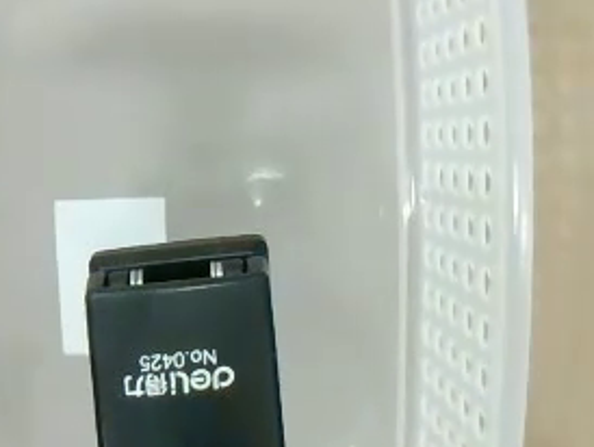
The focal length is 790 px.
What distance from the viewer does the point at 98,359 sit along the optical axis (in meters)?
0.109

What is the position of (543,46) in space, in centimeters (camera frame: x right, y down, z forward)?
(8.2, -5.8, 24.8)

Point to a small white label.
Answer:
(76, 257)

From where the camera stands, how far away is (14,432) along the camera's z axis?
24.4 cm

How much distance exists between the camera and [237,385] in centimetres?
11.1

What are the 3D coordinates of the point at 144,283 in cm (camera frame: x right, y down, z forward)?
(-2.3, 0.9, 11.6)

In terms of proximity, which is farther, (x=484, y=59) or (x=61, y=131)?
(x=61, y=131)

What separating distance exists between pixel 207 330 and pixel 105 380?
0.016 metres

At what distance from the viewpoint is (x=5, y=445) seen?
244 millimetres

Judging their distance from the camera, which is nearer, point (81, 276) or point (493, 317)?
point (493, 317)

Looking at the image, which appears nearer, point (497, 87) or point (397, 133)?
point (497, 87)

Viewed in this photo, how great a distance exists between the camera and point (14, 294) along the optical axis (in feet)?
0.787

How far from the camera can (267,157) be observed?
243 mm

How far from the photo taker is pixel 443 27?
21.0 cm

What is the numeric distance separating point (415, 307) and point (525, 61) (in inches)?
3.86

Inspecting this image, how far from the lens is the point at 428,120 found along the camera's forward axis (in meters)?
0.230

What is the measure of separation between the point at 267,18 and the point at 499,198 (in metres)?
0.098

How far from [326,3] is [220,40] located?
0.115 ft
